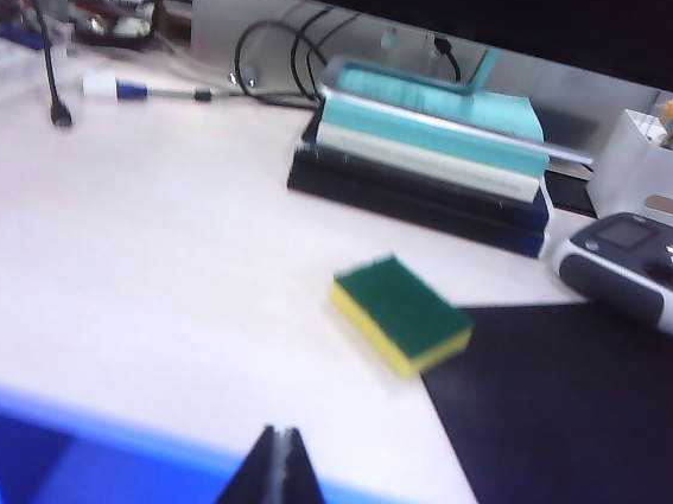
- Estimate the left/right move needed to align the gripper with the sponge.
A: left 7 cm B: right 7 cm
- B
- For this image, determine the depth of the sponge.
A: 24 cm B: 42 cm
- B
